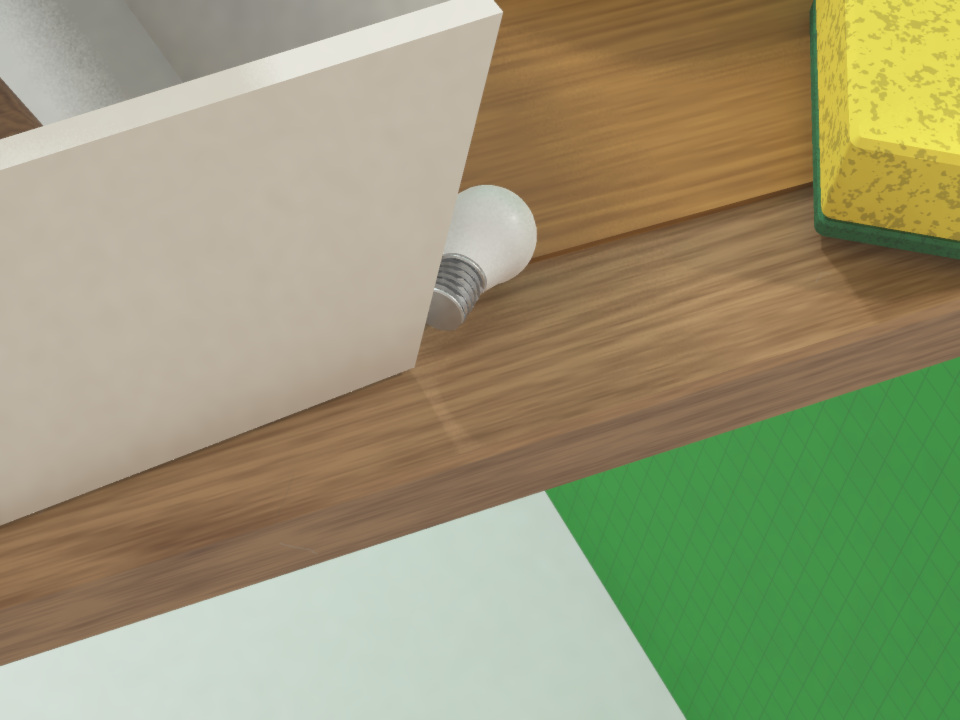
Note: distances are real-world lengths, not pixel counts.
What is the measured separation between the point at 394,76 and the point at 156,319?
7.5 centimetres

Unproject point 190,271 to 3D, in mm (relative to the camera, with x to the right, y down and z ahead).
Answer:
(-62, -19, 568)

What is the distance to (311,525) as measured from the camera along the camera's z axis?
628 mm

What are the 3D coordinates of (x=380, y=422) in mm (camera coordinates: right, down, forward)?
(-24, 15, 641)

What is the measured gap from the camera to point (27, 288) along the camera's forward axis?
54.0 centimetres

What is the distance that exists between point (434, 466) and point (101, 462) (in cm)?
8.2

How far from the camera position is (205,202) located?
552 mm

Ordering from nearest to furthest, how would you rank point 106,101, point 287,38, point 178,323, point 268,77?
point 268,77 → point 178,323 → point 287,38 → point 106,101

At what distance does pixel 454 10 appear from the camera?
0.558 m

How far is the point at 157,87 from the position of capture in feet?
2.272

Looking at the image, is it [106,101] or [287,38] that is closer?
[287,38]

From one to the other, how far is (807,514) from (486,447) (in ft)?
2.445

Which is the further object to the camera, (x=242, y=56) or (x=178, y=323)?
(x=242, y=56)

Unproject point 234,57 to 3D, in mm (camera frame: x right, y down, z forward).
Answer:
(-62, -76, 664)

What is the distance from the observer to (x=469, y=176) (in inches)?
27.41

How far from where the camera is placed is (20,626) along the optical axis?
60.0 centimetres

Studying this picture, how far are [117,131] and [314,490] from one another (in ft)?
0.440

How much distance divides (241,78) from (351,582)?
1.052m

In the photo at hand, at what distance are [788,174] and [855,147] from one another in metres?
0.041

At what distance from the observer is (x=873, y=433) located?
4.236 ft

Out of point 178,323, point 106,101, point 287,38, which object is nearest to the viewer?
point 178,323

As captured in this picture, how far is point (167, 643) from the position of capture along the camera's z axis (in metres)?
1.519
